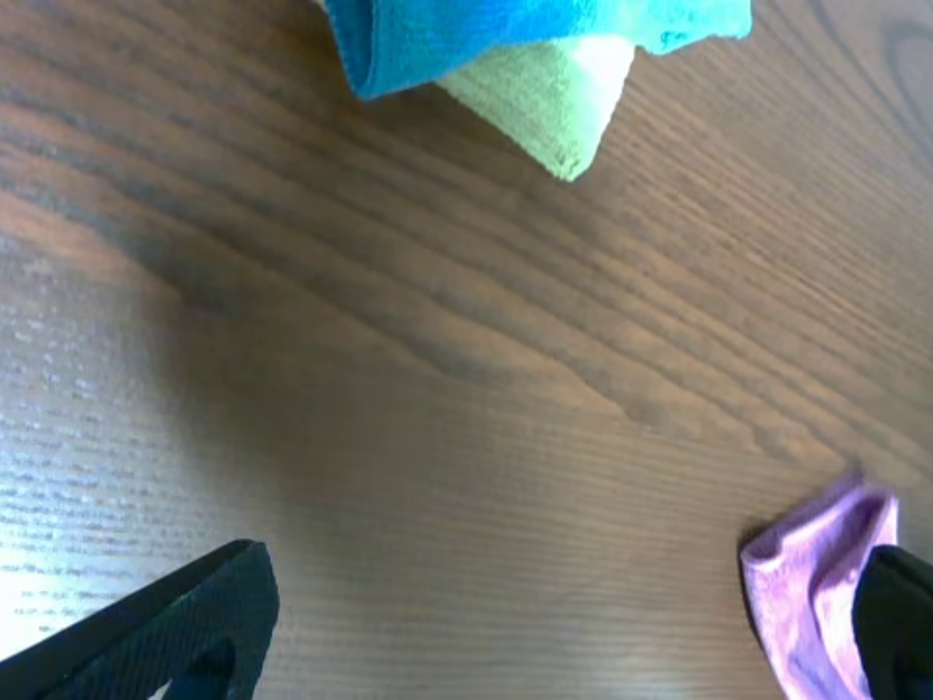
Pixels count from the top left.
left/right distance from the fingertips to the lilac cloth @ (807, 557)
Right by 12.9 cm
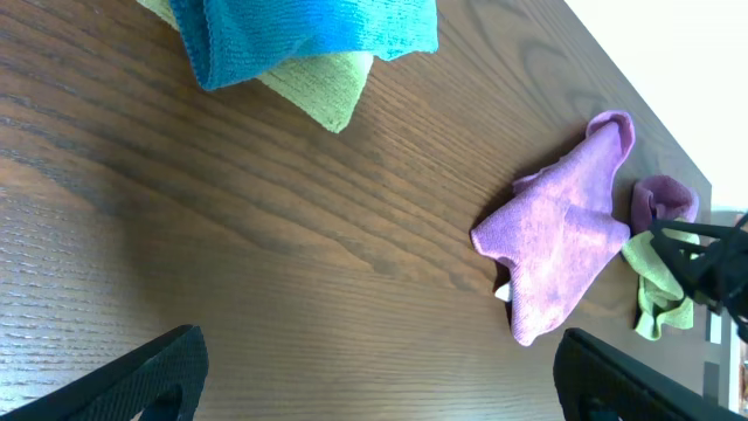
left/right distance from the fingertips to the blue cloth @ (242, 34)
Left by 5.2 cm
